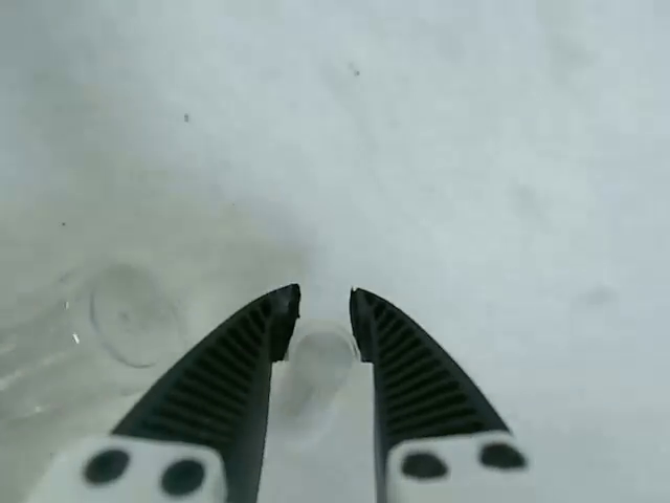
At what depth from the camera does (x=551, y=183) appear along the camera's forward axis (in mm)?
138

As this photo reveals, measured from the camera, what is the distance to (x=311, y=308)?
0.534 ft

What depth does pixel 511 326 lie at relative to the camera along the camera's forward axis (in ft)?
0.524

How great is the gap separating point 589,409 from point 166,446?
15.5 centimetres

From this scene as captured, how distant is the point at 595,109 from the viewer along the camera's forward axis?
129 millimetres

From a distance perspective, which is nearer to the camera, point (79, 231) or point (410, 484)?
point (410, 484)

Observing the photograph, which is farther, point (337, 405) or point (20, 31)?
point (337, 405)

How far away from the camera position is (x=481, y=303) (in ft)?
0.514

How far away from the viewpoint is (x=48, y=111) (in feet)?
0.457

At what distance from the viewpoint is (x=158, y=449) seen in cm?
7.7

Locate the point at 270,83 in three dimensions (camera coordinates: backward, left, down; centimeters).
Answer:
(-13.1, 1.6, -4.4)

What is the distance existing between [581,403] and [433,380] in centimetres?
10.7

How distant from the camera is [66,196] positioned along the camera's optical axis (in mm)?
151

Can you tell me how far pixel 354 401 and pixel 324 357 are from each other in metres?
0.023

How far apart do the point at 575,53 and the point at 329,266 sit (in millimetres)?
91

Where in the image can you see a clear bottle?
(131,315)

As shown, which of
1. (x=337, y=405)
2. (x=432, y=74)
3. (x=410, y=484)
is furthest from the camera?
(x=337, y=405)

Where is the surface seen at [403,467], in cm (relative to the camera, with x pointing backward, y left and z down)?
(-7.6, -1.2, 3.6)
